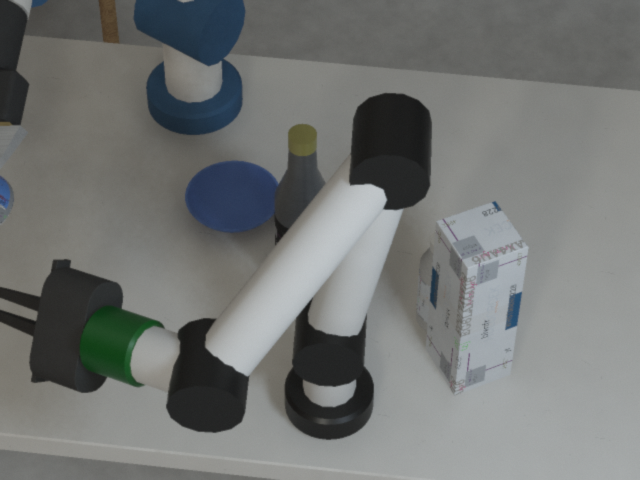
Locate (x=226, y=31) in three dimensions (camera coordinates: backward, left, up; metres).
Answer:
(-2.063, 0.108, 0.241)

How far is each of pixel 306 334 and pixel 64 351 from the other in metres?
0.24

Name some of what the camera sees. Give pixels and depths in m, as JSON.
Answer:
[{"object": "bowl", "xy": [232, 196], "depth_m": 2.073}]

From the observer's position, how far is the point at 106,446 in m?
1.85

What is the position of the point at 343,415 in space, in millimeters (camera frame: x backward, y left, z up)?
(-1831, -24, -180)

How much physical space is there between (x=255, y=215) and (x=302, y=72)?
24.9 cm

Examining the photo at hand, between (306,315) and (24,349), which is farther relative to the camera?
(24,349)

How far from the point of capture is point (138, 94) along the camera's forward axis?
219.0 cm

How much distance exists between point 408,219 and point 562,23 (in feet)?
4.67

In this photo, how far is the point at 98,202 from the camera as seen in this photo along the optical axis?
81.55 inches

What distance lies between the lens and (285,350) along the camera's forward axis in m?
1.93

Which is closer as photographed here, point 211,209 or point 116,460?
point 116,460

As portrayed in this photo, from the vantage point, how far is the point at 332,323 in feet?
5.70

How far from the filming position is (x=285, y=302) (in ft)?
5.21

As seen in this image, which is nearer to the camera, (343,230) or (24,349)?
(343,230)

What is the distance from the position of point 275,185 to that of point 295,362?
0.35 metres

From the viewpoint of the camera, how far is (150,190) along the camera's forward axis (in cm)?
208.4

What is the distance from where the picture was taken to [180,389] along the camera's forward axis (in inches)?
62.12
